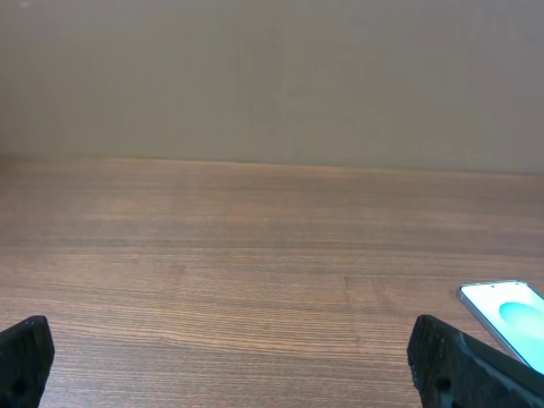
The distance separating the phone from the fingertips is 13 inches.
